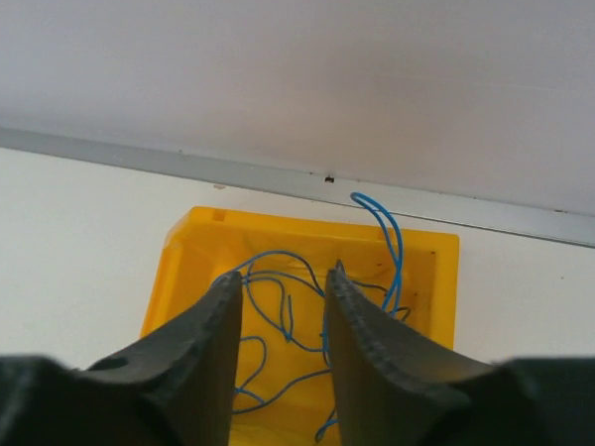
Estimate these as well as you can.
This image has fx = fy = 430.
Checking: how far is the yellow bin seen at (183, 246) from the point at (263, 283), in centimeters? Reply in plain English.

Best guess: 6.0 centimetres.

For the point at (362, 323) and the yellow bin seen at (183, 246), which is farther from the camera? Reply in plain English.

Farther: the yellow bin seen at (183, 246)

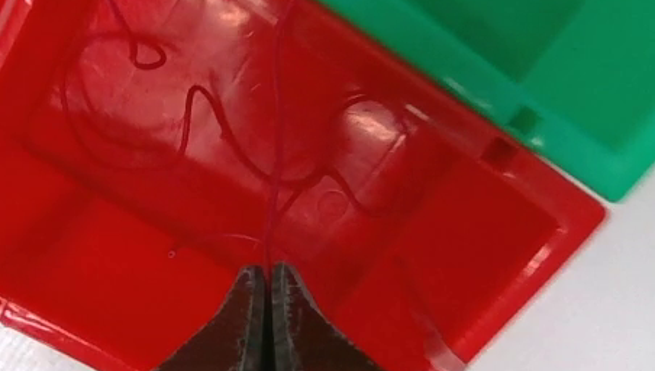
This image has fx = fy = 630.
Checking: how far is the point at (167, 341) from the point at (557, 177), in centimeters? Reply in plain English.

Best guess: 12.9 centimetres.

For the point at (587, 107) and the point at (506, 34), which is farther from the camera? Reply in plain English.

Farther: the point at (506, 34)

